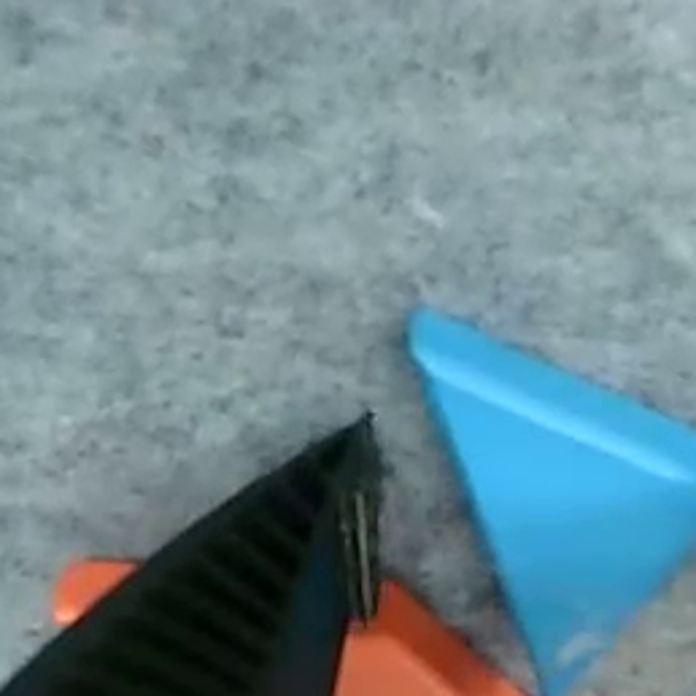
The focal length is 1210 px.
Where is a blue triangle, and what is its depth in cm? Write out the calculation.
Pixel: (594, 495)
Endpoints: (476, 511), (691, 429)
Size in pixels = √((691 - 476)² + (511 - 429)²) = 230 px
Physical size ≈ 2.1 cm
Depth = focal length × physical size / size in pixels = 1210 × 2.1 / 230 = 11.0 cm
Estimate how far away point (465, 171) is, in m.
0.104
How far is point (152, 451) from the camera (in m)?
0.121
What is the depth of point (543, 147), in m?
0.102
